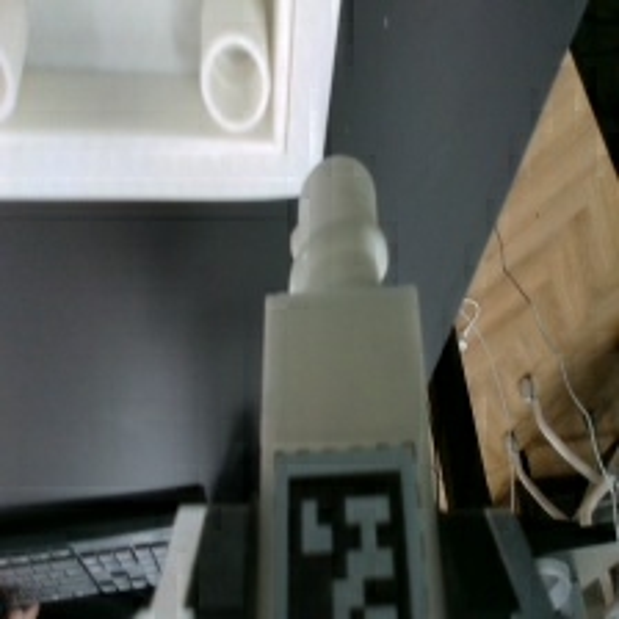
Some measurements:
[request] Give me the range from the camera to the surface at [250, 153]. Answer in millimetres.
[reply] The surface at [250, 153] sits about 233 millimetres away.
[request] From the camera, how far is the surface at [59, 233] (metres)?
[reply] Estimated at 0.284 metres.
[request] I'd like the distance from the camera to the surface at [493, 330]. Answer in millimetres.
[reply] That's 1879 millimetres.
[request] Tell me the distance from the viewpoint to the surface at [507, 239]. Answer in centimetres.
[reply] 162.8 centimetres, roughly.
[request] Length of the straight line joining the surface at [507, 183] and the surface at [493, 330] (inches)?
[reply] Somewhere around 66.3 inches.
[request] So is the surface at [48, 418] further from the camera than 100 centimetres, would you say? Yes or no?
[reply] no
